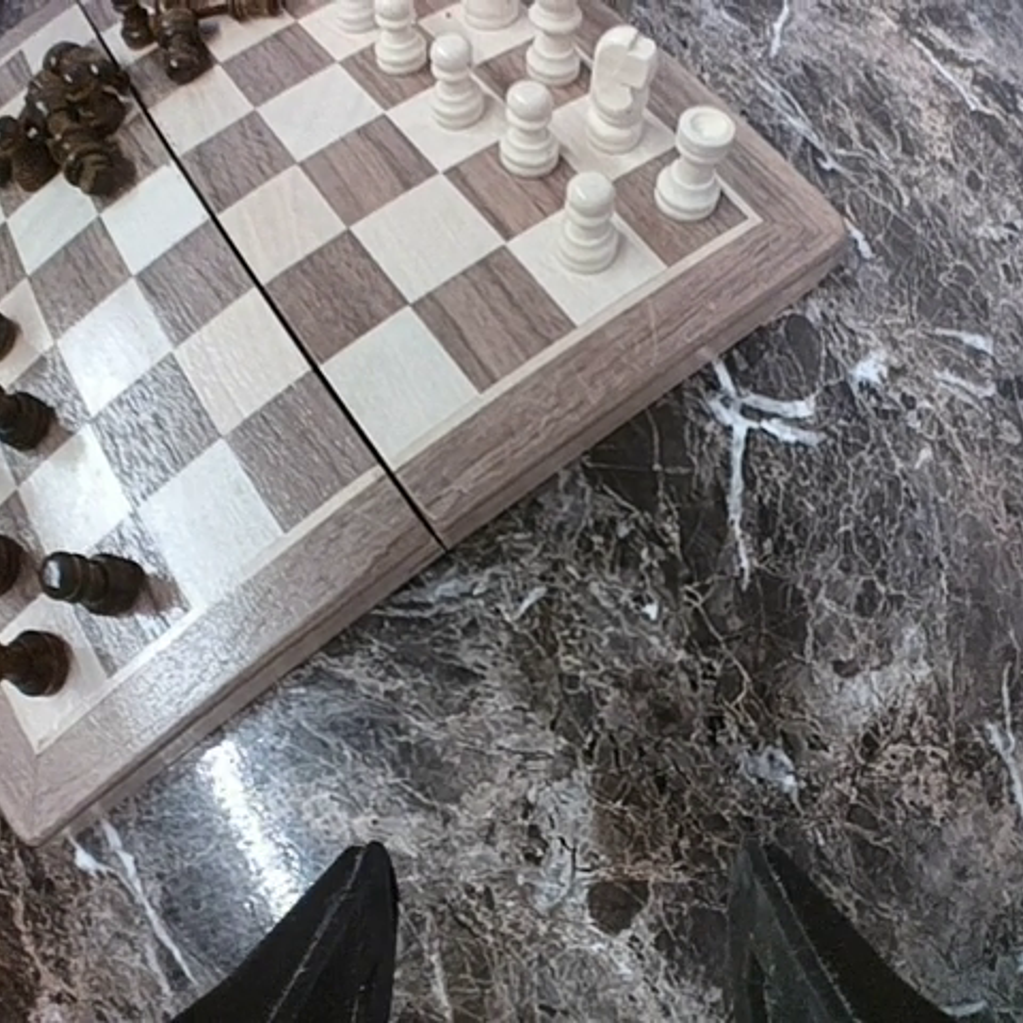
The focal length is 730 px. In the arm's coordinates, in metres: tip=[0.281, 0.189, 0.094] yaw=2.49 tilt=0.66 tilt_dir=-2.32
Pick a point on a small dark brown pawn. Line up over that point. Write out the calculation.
Small dark brown pawn: at (18, 416)
Where the gripper would land: (539, 787)
Error right in the image ≈ -0.139 m
Error up in the image ≈ 0.090 m
Image right, in the arm's axes = (cos(yaw), sin(yaw)) = (cos(2.49), sin(2.49)) = (-0.795, 0.606)
Image up, in the arm's axes = (-sin(yaw), cos(yaw)) = (-0.606, -0.795)
Move = error right · image right + error up · image up = -0.139 · (-0.795, 0.606) + 0.090 · (-0.606, -0.795) = (0.056, -0.156) m
Goal = tip + move = (0.281, 0.189) + (0.056, -0.156) = (0.337, 0.033) m
Length of the move = √(0.056² + (-0.156)²) = 0.166 m
Lined up already (within 0.02 m)? 0.166 ≥ 0.02, so no
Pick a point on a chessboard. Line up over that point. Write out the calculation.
Chessboard: at (312, 350)
Where the gripper would land: (539, 787)
Error right in the image ≈ -0.057 m
Error up in the image ≈ 0.108 m
Image right, in the arm's axes = (cos(yaw), sin(yaw)) = (cos(2.49), sin(2.49)) = (-0.795, 0.606)
Image up, in the arm's axes = (-sin(yaw), cos(yaw)) = (-0.606, -0.795)
Move = error right · image right + error up · image up = -0.057 · (-0.795, 0.606) + 0.108 · (-0.606, -0.795) = (-0.020, -0.120) m
Goal = tip + move = (0.281, 0.189) + (-0.020, -0.120) = (0.261, 0.069) m
Length of the move = √((-0.020)² + (-0.120)²) = 0.122 m
Lined up already (within 0.02 m)? 0.122 ≥ 0.02, so no
